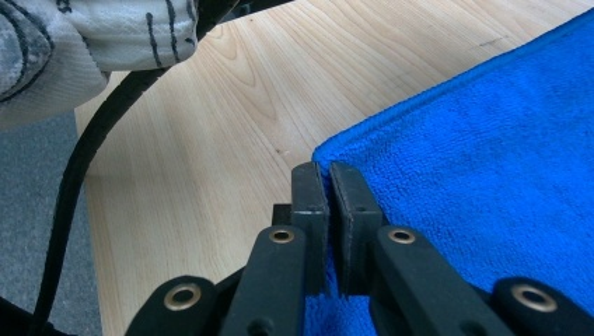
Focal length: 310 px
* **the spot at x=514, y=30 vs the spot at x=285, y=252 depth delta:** 19.2 cm
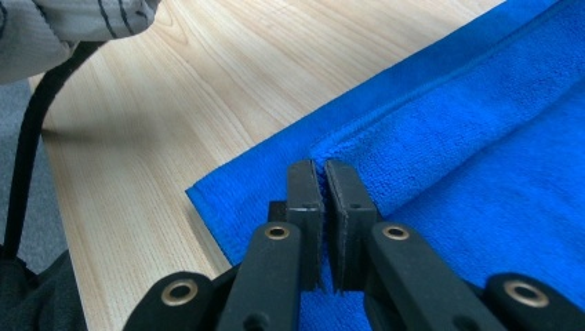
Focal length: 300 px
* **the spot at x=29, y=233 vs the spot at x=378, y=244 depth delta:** 79.5 cm
